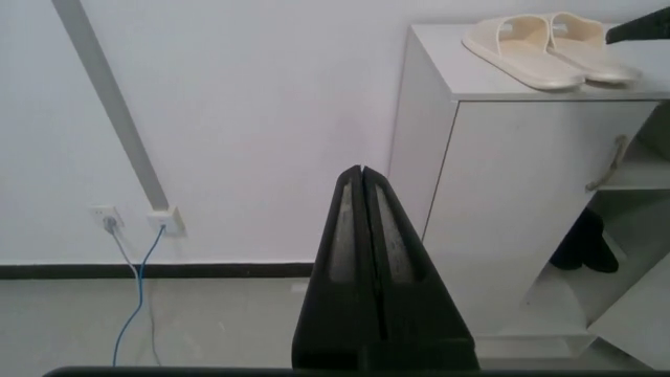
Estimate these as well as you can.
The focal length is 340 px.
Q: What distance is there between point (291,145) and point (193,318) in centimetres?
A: 64.4
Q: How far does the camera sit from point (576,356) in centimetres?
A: 98.1
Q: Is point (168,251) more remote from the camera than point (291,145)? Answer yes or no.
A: Yes.
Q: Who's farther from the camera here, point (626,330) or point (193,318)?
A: point (193,318)
